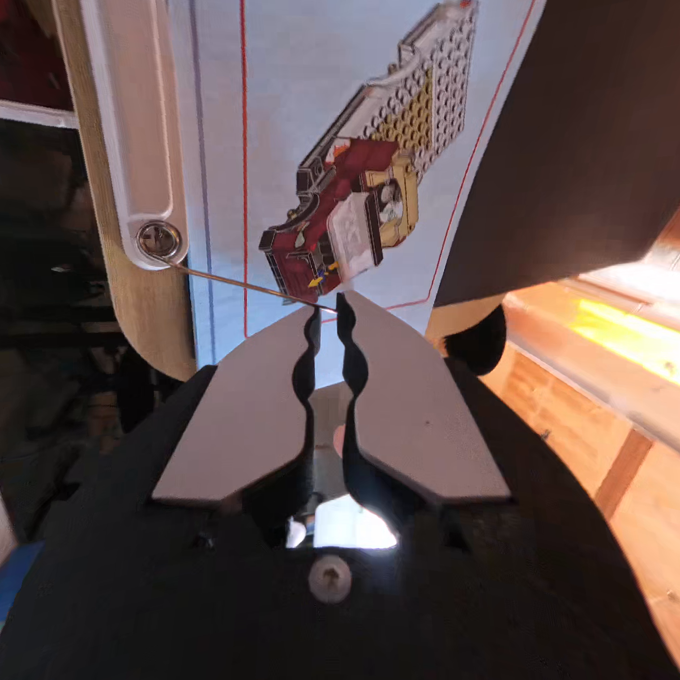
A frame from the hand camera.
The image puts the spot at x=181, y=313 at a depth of 12.4 cm.
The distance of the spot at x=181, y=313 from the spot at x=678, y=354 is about 228.5 cm.
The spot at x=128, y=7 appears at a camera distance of 6.6 cm.
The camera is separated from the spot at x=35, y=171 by 158.2 cm.
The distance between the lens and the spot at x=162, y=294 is 11.7 cm.
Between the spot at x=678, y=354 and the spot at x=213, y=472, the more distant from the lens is the spot at x=678, y=354.
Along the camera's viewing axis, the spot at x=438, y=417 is 8.1 cm out.
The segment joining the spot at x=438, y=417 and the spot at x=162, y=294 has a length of 9.4 cm.
